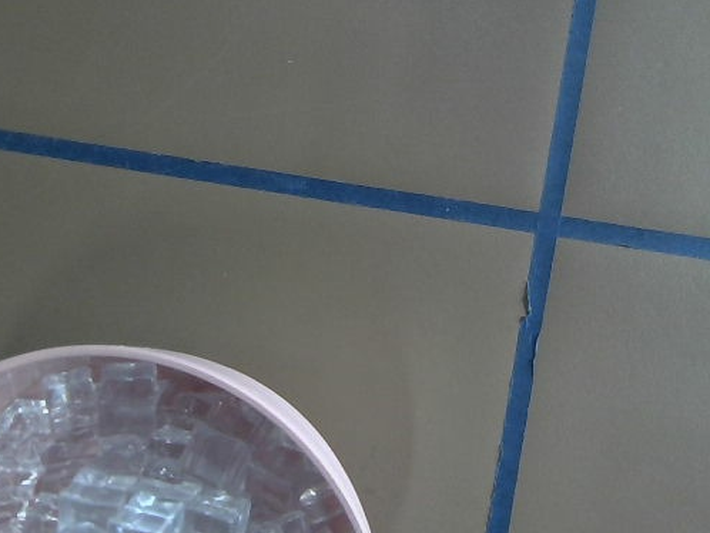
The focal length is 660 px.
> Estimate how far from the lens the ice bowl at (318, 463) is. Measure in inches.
8.8 inches
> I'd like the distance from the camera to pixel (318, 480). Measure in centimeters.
27.5 centimeters
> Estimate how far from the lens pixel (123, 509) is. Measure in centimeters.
27.7 centimeters
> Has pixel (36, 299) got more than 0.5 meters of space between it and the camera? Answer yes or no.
no
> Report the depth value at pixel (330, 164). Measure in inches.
12.5 inches
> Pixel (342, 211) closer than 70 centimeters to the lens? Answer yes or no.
yes
